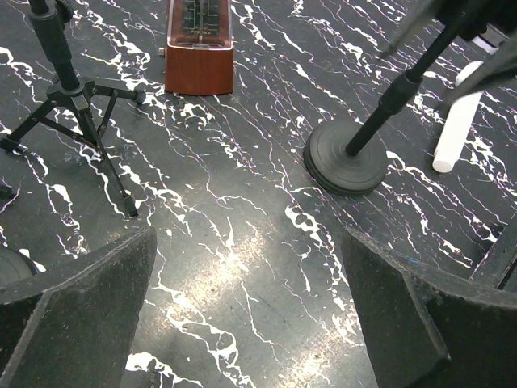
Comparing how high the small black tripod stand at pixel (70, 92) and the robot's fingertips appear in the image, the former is higher.
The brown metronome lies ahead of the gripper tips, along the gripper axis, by 29 cm.
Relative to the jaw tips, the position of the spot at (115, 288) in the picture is lower.
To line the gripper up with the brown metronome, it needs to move 6 cm to the left.
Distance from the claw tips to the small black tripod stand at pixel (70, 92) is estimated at 23 cm.
